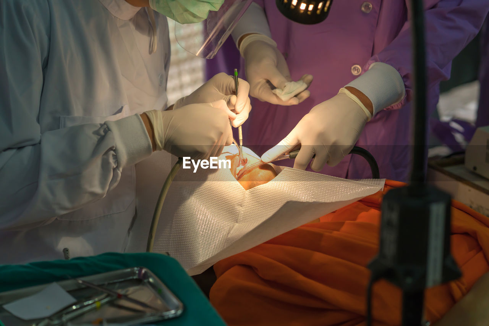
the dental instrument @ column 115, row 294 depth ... 85.4 centimetres
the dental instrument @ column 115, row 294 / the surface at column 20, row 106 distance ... 44.8 centimetres
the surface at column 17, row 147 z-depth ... 110.5 centimetres
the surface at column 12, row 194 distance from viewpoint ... 109.4 centimetres
